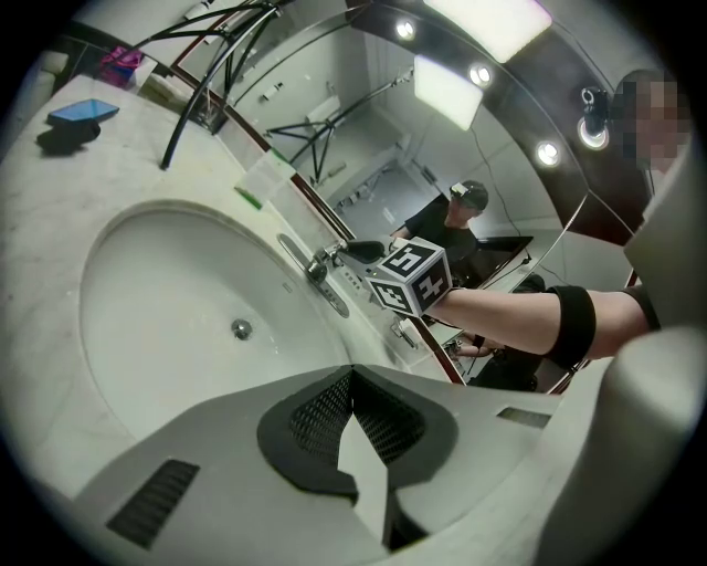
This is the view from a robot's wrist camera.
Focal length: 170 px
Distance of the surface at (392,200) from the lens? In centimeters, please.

232.1

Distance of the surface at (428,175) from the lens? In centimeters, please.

187.6

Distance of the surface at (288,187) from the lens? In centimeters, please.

46.8

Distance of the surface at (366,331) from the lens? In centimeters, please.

45.9

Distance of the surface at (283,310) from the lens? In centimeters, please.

37.1

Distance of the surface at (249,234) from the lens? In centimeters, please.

31.0

